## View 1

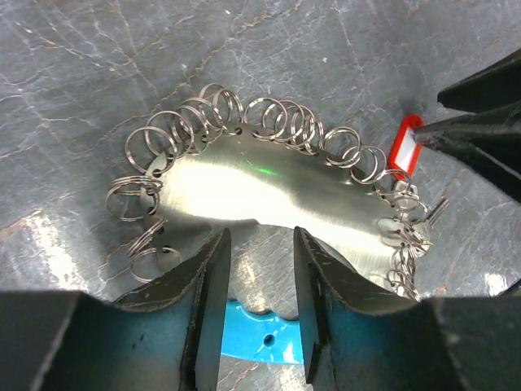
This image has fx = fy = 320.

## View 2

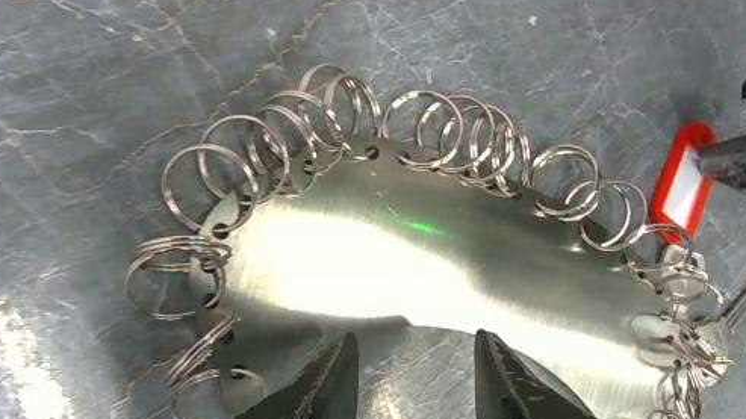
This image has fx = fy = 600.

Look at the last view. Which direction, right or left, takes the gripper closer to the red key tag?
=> right
